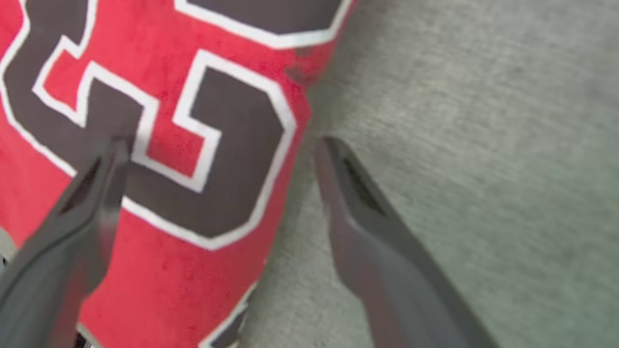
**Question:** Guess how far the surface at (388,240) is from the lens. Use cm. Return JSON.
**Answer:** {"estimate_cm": 8.4}

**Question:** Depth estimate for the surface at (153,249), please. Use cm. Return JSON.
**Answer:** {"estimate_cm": 11.6}

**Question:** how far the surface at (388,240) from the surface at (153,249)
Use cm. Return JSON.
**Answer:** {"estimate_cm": 6.1}

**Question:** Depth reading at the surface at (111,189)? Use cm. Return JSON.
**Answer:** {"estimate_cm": 9.0}

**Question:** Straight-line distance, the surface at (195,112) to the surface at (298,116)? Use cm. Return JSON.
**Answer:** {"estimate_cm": 2.2}

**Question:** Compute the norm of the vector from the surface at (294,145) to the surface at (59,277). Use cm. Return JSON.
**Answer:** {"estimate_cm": 5.7}

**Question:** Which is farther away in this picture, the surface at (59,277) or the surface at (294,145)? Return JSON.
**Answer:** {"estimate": "surface at (294,145)"}

